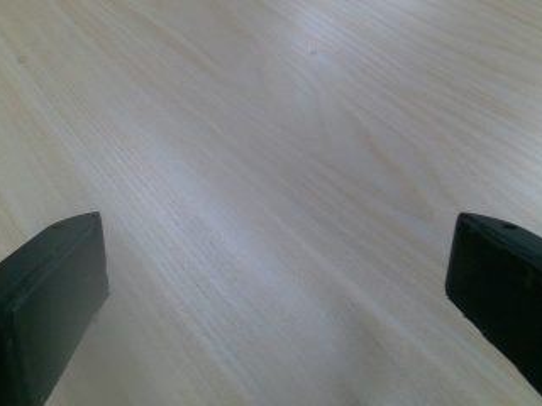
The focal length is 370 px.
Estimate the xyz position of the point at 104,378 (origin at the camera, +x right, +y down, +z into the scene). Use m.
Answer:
(-0.054, 0.057, 0.115)

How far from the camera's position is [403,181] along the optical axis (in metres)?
0.166

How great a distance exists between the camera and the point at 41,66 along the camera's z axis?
18.6cm

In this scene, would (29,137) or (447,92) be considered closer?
(29,137)

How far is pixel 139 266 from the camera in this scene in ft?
0.443

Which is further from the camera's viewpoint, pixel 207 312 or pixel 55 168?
pixel 55 168

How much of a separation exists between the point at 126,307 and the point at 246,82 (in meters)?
0.125

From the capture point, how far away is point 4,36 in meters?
0.196

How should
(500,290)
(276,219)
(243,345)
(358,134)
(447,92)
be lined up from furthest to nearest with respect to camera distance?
(447,92) → (358,134) → (276,219) → (243,345) → (500,290)

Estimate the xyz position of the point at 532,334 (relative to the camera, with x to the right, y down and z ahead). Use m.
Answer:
(0.050, 0.025, 0.075)

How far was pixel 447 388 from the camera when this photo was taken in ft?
0.406

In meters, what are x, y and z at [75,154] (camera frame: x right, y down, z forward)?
(-0.088, -0.022, 0.159)

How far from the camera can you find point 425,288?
14.1 cm

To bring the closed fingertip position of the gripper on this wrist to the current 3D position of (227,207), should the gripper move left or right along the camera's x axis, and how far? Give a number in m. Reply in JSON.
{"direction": "left", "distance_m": 0.018}

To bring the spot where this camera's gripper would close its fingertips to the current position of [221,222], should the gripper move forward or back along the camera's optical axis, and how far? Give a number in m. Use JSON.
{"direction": "forward", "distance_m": 0.035}

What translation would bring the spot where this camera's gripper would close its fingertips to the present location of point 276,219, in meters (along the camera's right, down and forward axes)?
(0.002, -0.002, 0.038)

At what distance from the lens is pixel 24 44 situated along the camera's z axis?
7.62 inches

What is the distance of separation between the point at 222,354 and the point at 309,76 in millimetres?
144

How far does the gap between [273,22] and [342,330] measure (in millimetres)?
178

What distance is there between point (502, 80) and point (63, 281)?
23.0cm

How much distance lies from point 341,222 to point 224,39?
12.8 cm

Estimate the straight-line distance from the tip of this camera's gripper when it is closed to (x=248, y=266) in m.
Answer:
0.032

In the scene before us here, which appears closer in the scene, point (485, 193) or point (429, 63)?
point (485, 193)

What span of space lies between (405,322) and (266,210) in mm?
66

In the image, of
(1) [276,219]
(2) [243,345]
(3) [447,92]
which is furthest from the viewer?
(3) [447,92]

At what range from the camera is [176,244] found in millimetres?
141

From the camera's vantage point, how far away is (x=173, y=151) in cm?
16.4
